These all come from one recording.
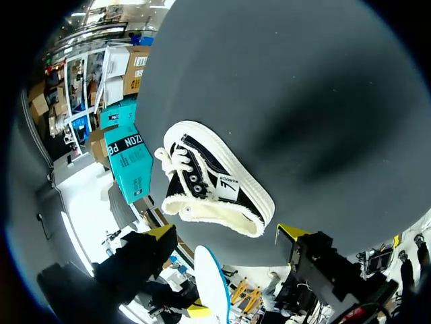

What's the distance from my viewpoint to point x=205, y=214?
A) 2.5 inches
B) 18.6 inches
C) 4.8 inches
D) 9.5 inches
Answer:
D
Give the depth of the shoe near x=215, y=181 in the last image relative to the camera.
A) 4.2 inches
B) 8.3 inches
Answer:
B
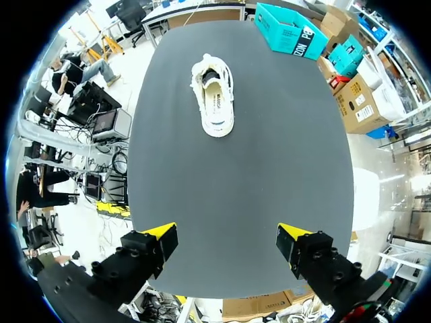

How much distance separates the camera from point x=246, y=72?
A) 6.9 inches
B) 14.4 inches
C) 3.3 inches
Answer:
B
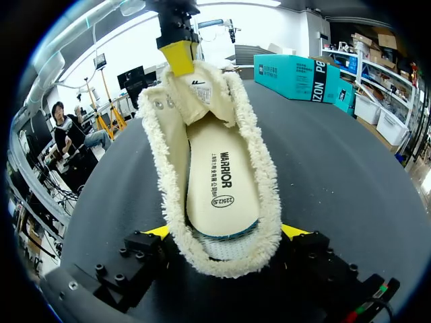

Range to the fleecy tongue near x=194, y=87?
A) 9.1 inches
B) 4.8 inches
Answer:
B
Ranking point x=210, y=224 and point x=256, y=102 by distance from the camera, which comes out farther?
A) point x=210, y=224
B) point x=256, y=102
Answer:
B
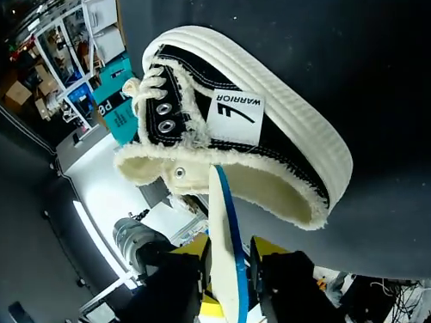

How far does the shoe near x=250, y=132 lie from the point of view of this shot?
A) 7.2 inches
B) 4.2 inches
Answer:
B
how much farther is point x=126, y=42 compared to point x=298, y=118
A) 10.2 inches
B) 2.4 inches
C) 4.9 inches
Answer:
A
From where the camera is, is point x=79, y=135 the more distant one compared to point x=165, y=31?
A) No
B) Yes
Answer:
B
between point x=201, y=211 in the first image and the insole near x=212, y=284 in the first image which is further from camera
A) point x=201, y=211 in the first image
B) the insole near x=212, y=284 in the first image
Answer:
A
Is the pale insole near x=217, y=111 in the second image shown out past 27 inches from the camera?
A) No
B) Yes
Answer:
A
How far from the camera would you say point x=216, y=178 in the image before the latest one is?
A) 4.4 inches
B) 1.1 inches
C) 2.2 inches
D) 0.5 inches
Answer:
A
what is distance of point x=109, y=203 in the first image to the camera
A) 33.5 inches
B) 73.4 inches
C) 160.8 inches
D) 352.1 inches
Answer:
B
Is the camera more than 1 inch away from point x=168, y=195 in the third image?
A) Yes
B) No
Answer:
A
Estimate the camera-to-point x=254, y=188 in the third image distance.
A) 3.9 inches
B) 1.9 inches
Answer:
A
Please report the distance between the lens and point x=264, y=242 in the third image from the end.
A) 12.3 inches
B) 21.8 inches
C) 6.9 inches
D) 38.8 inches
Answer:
A
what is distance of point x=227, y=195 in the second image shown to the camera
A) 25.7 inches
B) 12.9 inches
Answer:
B
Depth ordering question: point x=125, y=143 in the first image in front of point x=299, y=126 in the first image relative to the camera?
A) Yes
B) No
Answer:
B
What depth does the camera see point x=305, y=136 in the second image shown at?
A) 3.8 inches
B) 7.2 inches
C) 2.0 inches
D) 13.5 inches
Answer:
D
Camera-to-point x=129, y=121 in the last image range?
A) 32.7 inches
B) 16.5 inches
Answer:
B
